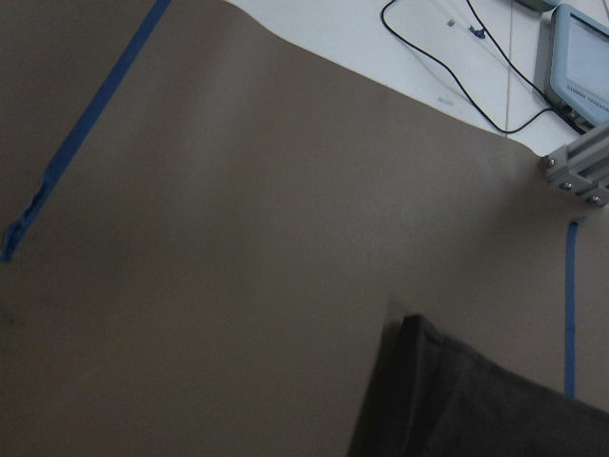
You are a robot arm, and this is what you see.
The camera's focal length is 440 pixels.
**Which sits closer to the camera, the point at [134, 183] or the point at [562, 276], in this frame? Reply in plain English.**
The point at [134, 183].

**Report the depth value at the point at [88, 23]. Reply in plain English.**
About 324 millimetres.

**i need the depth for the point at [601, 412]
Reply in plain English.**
It's roughly 338 millimetres from the lens.

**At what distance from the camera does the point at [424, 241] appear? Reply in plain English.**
It's about 345 millimetres away.

